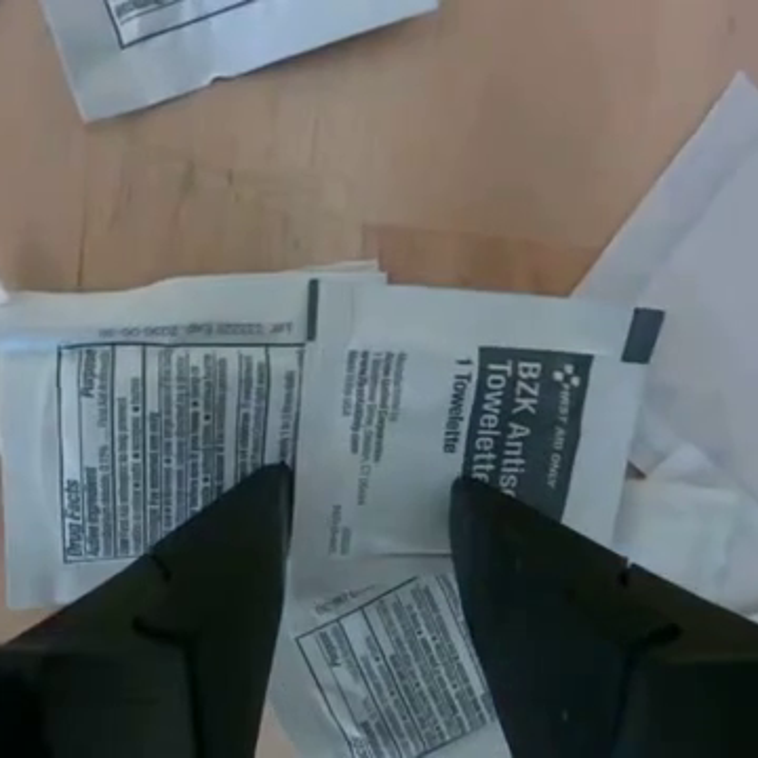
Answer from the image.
In the camera view, which side of the plain white packet @ (750,249), right or left, faces toward the gripper?
Answer:
Left
To keep clear of the plain white packet @ (750,249), which way should the gripper head, left or right, from the camera's view?
Answer:
Left
